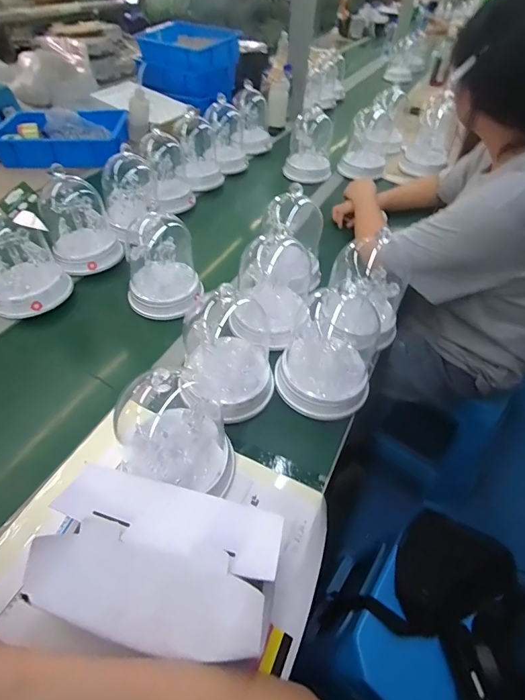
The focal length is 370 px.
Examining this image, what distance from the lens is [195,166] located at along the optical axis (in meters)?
1.098

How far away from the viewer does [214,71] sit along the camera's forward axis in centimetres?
144.7

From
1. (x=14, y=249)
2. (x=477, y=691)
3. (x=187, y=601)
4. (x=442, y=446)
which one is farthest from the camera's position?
(x=442, y=446)

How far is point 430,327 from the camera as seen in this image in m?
0.927

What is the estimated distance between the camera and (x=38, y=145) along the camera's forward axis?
1.131 metres

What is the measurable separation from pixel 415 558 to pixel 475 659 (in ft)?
0.476

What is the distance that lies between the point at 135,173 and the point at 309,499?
768mm

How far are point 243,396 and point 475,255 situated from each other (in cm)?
50.9

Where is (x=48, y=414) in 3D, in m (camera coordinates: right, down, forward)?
(-0.395, 0.117, 0.664)

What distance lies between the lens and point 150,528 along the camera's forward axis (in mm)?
369

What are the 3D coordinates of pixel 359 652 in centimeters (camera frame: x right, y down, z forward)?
(15.3, 48.2, 62.2)

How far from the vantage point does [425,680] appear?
59.6 cm

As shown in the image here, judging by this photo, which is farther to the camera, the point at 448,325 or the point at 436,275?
the point at 448,325

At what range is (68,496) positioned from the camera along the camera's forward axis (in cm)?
37.3

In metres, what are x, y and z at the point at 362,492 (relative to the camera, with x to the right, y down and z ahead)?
(0.325, 0.466, 1.259)

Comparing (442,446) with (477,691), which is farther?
(442,446)

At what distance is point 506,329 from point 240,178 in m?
0.888

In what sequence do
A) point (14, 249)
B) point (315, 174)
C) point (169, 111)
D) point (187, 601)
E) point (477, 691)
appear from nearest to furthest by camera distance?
1. point (187, 601)
2. point (477, 691)
3. point (14, 249)
4. point (315, 174)
5. point (169, 111)

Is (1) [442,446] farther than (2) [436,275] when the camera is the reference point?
Yes

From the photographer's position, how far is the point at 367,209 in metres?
0.935

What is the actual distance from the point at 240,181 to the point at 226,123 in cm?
19.0

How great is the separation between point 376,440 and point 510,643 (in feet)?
2.198

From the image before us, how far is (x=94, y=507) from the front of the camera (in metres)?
0.370
